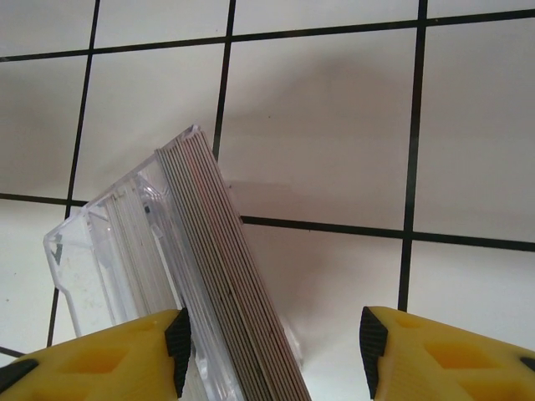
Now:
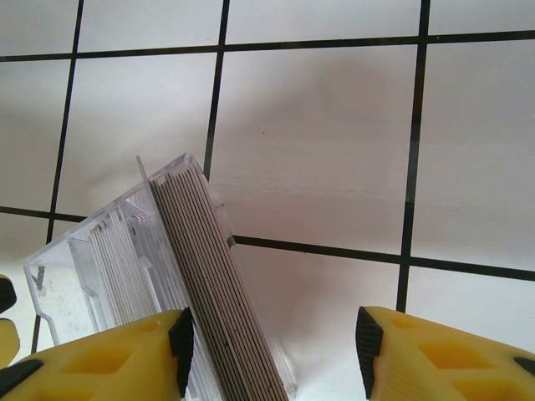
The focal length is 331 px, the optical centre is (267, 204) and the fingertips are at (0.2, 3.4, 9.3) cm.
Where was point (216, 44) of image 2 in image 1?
[224, 35]
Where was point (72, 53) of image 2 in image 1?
[88, 49]
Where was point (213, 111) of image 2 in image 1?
[221, 98]
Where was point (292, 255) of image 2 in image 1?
[298, 232]
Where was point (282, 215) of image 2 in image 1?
[289, 195]
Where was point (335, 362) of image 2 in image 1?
[339, 337]
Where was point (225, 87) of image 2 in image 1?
[232, 76]
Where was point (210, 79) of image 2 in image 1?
[218, 69]
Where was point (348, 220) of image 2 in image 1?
[351, 200]
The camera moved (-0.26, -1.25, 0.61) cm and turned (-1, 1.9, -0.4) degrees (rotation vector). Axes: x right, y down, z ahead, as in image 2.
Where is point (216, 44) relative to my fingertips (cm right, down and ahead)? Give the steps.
Match in image 1: (224, 35)
Lens distortion: small
Corrected for the turn = (224, 35) rotated by (1, -1.9, 0.4) degrees = (214, 26)
Parallax in y = 26 - 44 = -18 px
Pixels from centre = 26 - 204 = -178 px
Depth = (focal length * move down - pixels from centre * move ahead) / parallax = (331 * (-1.25) - (-178) * 0.61) / (-18) = (-413.75 - (-108.58)) / (-18) = -305.17 / (-18) = 17.0 cm
Right of the camera = (x - centre x) * depth / focal length = (216 - 267) * 17.0 / 331 = -2.6 cm
Down from the camera = (y - centre y) * depth / focal length = (44 - 204) * 17.0 / 331 = -8.2 cm
Offset = (right, down, depth) - fingertips = (-2.6, -8.2, 17.0) - (0.2, 3.4, 9.3) = (-2.8, -11.6, 7.7) cm
Would the fingertips close on that exact spot? no
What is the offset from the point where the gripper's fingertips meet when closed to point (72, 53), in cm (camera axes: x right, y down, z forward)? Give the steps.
Match in image 1: (88, 49)
Lens distortion: small
Corrected for the turn = (88, 49) rotated by (1, -1.9, 0.4) degrees = (73, 38)
Parallax in y = 38 - 53 = -15 px
Pixels from centre = 38 - 204 = -166 px
Depth = (focal length * move down - pixels from centre * move ahead) / parallax = (331 * (-1.25) - (-166) * 0.61) / (-15) = (-413.75 - (-101.26)) / (-15) = -312.49 / (-15) = 20.8 cm
Right of the camera: about -12.4 cm
Down from the camera: about -9.6 cm
Offset = (right, down, depth) - fingertips = (-12.4, -9.6, 20.8) - (0.2, 3.4, 9.3) = (-12.6, -13.0, 11.5) cm
Would the fingertips close on that exact spot? no
